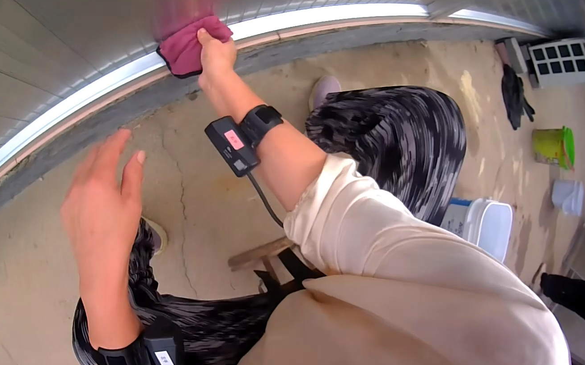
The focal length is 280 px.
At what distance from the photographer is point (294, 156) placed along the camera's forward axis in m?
0.31

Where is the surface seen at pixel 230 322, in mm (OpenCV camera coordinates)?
(-86, 197, 347)

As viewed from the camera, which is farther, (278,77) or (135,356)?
(278,77)

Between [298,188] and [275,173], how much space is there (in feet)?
0.11

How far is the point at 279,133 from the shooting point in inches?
12.53

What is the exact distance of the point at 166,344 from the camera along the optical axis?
192 mm

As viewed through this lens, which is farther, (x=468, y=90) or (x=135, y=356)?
(x=468, y=90)

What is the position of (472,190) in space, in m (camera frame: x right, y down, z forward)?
(0.793, 0.010, 1.021)

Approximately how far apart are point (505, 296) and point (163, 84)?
22.97 inches

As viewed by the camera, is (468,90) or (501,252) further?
(468,90)

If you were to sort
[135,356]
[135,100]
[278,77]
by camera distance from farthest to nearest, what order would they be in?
[278,77]
[135,100]
[135,356]

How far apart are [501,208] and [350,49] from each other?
83.3 cm

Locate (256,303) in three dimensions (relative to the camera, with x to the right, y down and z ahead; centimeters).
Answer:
(-5.7, 19.5, 41.4)

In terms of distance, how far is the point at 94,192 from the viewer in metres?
0.17

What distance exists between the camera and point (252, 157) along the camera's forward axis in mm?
309

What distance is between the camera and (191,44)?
377 mm

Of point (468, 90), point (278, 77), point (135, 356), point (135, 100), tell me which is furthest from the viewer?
point (468, 90)

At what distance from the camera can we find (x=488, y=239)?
31.20 inches

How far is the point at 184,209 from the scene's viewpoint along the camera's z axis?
675 mm

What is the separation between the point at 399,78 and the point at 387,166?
0.62 metres

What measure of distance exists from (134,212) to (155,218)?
513mm

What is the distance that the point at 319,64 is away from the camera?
763 mm

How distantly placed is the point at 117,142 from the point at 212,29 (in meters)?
0.26
